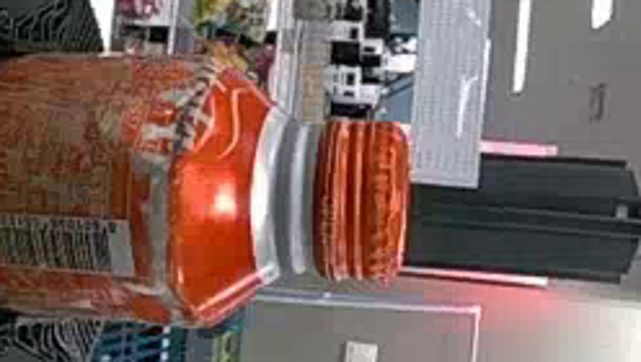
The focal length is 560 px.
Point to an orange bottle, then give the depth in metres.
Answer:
(37, 179), 0.122 metres

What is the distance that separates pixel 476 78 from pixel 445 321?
1.09m

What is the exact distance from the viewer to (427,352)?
2.24 m

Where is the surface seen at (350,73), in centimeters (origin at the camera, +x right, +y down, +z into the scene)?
(43.5, -159.9, 836.1)

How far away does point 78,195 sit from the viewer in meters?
0.12

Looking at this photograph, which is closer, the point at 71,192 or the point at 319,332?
the point at 71,192

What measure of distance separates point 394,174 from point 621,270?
163.2 centimetres

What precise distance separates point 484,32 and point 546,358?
4.410ft

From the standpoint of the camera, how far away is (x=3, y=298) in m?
0.13

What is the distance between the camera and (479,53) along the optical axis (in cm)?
154.8

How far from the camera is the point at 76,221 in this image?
12.1cm

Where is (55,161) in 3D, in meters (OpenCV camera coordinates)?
(-0.059, -0.004, 0.122)

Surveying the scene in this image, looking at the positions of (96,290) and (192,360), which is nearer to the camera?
(96,290)

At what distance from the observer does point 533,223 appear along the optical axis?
4.843 ft

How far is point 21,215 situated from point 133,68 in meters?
0.04

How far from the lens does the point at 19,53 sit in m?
0.14

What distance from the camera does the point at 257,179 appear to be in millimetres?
131
